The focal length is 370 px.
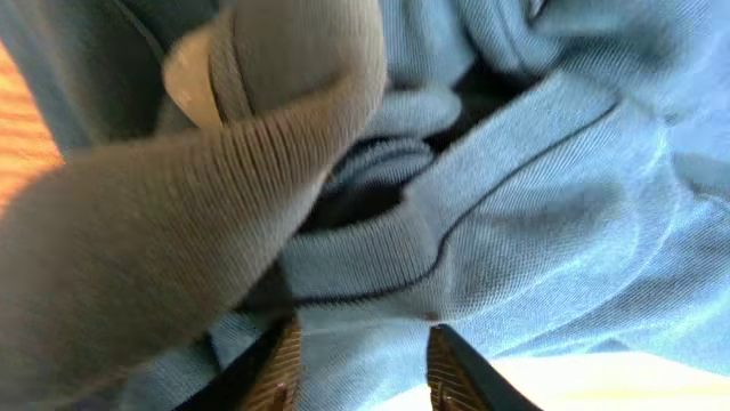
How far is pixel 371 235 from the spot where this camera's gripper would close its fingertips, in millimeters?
27

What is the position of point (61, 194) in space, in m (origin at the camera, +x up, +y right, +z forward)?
(0.003, -0.065, 0.078)

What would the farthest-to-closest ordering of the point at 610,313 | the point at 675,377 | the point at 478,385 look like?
the point at 675,377 → the point at 610,313 → the point at 478,385

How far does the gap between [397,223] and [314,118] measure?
0.121ft

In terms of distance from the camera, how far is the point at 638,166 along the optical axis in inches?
5.15

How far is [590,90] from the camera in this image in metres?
0.119

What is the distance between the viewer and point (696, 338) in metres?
0.178

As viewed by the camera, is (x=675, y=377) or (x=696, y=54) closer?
(x=696, y=54)

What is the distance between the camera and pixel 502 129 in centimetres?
11.5

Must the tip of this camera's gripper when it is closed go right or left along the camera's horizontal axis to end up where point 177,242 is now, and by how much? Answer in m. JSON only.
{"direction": "left", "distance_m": 0.041}

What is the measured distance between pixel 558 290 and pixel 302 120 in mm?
107

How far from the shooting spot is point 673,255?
0.539ft

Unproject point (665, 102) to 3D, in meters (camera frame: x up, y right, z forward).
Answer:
(0.036, 0.103, 0.127)

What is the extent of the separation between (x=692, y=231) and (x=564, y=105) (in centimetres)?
10.3

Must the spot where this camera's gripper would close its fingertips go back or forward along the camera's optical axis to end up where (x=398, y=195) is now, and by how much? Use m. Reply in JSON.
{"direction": "forward", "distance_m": 0.019}

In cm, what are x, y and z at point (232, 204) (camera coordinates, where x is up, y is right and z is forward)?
(0.0, -3.0, 8.3)

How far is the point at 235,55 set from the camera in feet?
0.288

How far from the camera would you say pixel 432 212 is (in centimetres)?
11.2

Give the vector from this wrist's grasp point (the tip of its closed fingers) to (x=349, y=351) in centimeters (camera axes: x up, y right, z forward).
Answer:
(-1.2, -0.4, 2.2)

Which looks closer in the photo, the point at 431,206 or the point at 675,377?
the point at 431,206

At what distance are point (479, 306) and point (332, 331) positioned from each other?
0.045 m

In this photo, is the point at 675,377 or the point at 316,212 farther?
the point at 675,377

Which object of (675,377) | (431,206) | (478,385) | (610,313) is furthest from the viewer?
(675,377)

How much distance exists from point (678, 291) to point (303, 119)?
18.2 centimetres

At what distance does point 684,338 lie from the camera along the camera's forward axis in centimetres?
17.8

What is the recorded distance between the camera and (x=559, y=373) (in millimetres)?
231

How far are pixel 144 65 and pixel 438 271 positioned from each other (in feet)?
0.356
